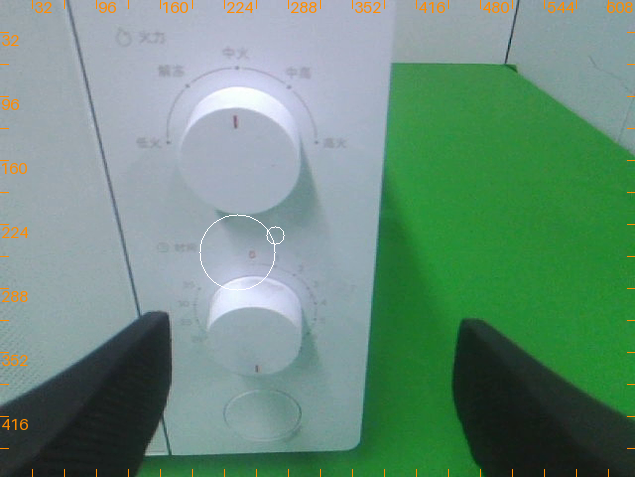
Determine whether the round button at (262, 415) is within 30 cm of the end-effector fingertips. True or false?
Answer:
True
